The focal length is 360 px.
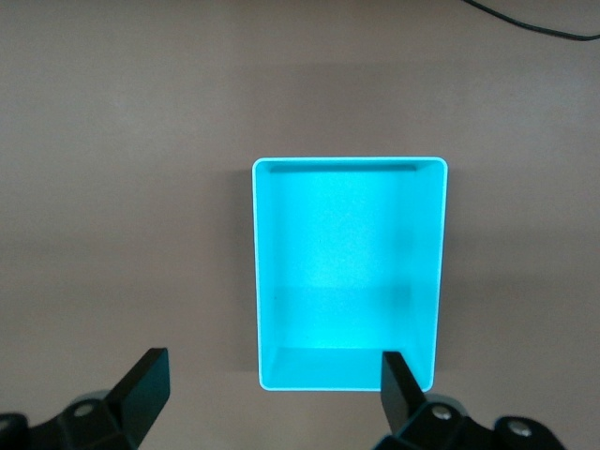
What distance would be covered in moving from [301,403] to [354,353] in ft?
0.447

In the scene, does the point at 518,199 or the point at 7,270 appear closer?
the point at 518,199

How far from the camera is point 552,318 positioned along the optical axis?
0.575 metres

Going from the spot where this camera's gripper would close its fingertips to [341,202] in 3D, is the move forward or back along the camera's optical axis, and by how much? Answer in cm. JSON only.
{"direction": "forward", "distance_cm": 38.8}

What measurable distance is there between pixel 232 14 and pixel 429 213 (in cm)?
39.8

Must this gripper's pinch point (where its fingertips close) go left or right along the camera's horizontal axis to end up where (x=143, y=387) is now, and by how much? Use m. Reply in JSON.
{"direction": "left", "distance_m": 0.045}

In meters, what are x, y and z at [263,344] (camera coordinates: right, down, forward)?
(-0.054, 0.165, 0.508)

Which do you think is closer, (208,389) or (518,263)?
(518,263)

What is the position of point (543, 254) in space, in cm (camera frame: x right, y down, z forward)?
(37.4, 4.4, 55.8)

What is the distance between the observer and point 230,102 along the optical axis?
536 mm

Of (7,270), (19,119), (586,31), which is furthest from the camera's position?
(7,270)

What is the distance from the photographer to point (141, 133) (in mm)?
548

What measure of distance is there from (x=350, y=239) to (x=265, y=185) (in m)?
0.155

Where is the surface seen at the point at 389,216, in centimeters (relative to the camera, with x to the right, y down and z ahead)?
(13.3, -1.6, 55.3)

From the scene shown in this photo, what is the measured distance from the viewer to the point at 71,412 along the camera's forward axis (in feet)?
0.338

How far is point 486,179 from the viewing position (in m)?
0.542

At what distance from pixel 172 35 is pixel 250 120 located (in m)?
0.165

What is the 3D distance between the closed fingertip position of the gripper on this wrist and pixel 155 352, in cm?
5.3

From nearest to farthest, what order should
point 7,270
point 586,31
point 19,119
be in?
1. point 586,31
2. point 19,119
3. point 7,270

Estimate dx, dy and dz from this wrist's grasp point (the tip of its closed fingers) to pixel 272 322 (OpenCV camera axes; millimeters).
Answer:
(-35, 89, 395)

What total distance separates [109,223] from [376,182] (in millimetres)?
424

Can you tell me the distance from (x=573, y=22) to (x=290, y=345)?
0.629 m

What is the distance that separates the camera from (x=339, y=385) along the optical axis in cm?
50.5

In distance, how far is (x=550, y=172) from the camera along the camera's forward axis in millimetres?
537

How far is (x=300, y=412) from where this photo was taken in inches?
24.40

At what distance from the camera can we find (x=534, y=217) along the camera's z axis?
0.549 meters
